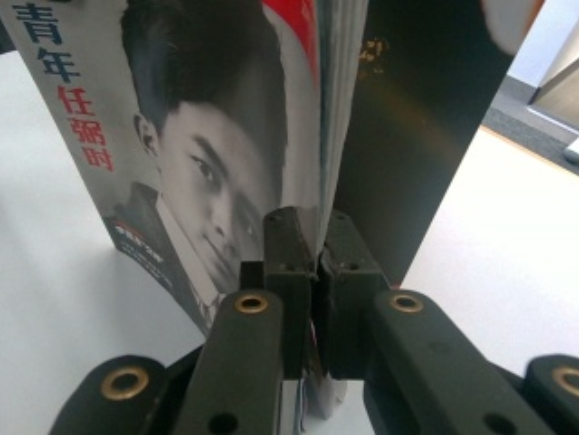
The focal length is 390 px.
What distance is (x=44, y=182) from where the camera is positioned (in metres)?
0.344

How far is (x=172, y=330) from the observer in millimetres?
263

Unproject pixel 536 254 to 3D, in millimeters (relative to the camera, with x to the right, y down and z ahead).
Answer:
(200, 30, 328)

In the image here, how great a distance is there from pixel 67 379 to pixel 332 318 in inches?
9.08

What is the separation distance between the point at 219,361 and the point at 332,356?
0.032m

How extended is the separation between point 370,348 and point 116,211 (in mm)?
218

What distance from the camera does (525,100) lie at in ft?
5.498

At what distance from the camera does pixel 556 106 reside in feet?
5.565

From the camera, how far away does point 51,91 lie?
182mm

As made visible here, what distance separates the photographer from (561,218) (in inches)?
14.03

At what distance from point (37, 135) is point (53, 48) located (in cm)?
27.6

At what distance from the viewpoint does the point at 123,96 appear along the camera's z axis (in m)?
0.163

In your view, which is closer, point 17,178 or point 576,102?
point 17,178

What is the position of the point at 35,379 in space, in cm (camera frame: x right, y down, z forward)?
(-15.9, 10.1, 23.6)

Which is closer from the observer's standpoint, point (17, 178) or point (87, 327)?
point (87, 327)

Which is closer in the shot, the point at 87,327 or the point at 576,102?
the point at 87,327

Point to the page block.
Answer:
[312,245]

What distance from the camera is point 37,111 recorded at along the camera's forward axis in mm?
413
